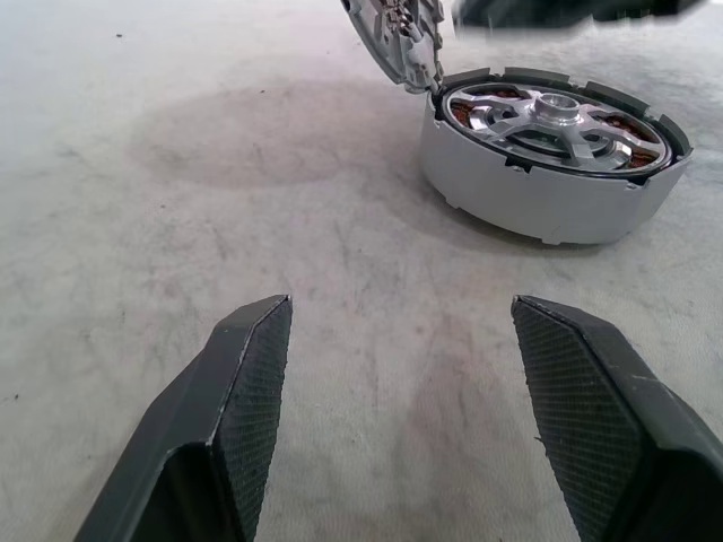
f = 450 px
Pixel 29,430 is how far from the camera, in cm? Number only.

9.0

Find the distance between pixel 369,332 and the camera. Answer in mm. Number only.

114

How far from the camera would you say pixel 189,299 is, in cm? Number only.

11.7

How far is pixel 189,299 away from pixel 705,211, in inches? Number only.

7.5

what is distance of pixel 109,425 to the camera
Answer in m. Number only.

0.090

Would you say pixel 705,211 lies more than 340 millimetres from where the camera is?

no

